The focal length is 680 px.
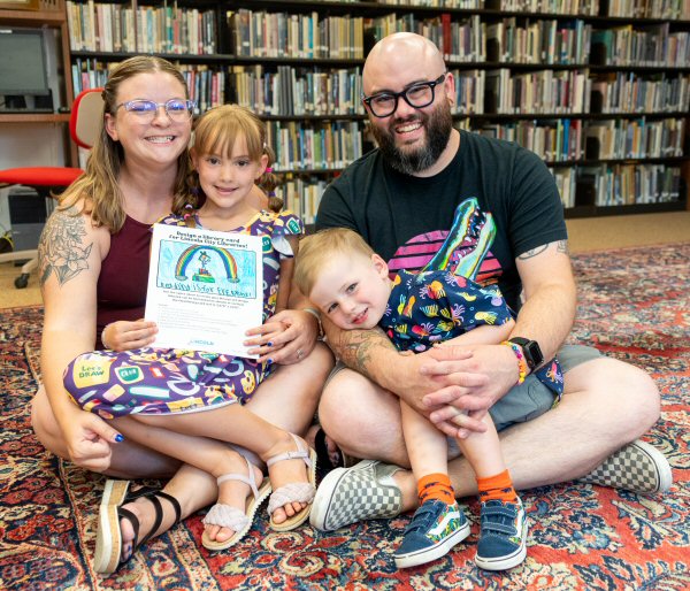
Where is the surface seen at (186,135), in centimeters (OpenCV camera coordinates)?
(-37, -38, 161)

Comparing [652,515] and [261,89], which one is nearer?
[652,515]

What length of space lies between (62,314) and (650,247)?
163 inches

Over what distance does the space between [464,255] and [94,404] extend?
888 mm

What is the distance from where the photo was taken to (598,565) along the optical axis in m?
1.23

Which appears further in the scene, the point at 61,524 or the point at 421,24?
the point at 421,24

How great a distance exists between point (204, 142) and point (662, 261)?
347 centimetres

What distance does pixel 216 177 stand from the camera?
1591 millimetres

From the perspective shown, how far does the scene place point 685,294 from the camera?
340 cm

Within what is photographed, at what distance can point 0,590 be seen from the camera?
1.18 meters

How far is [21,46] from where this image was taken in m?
4.14

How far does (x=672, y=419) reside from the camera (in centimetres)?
191

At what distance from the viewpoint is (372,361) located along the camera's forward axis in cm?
146

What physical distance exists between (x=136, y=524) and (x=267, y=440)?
33 cm

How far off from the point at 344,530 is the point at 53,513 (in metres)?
0.63

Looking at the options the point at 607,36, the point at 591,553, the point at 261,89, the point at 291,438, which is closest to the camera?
the point at 591,553

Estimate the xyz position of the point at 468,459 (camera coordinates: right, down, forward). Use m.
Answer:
(0.24, 0.32, 1.35)

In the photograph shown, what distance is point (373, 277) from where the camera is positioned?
4.95 feet

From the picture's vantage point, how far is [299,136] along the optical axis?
516cm

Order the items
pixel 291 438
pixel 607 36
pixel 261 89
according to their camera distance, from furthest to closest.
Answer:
1. pixel 607 36
2. pixel 261 89
3. pixel 291 438

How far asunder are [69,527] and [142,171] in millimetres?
811

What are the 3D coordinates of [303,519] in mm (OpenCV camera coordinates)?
(-85, 453, 1385)

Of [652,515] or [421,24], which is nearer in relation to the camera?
[652,515]
